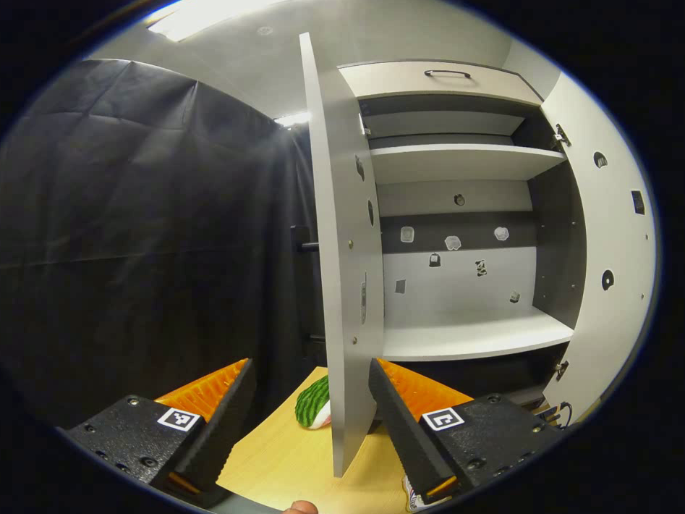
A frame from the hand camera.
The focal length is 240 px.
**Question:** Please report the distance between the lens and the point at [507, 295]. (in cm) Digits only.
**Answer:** 53.1

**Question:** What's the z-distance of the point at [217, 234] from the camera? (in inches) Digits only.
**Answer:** 23.1

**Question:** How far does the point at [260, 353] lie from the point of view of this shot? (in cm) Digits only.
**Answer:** 69.7

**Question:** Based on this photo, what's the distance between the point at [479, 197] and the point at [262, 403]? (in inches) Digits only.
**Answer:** 41.0

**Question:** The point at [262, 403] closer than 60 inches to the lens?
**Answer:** yep

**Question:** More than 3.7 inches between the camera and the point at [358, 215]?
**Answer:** yep

